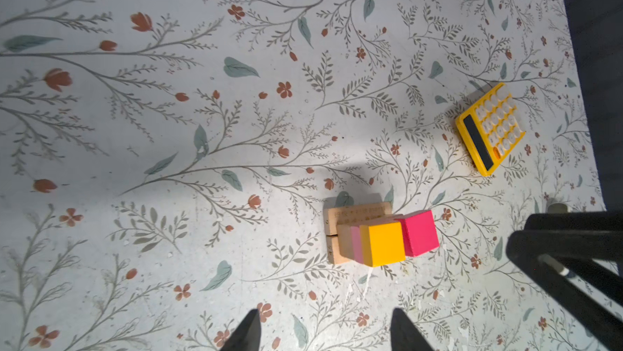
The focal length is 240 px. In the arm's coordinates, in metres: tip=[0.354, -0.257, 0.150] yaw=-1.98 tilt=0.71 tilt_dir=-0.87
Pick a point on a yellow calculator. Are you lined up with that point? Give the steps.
Yellow calculator: at (489, 125)
Going straight down, the gripper lands at: (270, 269)
Offset right in the image ≈ 0.291 m
Offset up in the image ≈ 0.166 m
Image right, in the arm's axes = (cos(yaw), sin(yaw)) = (cos(-1.98), sin(-1.98)) = (-0.398, -0.917)
Image up, in the arm's axes = (-sin(yaw), cos(yaw)) = (0.917, -0.398)
Move = offset right × image right + offset up × image up = 0.291 × (-0.398, -0.917) + 0.166 × (0.917, -0.398) = (0.036, -0.333) m
New position = tip + move = (0.354, -0.257) + (0.036, -0.333) = (0.390, -0.590) m
Length of the move = √(0.036² + (-0.333)²) = 0.335 m
Lined up (within 0.02 m)? 0.335 ≥ 0.02, so no
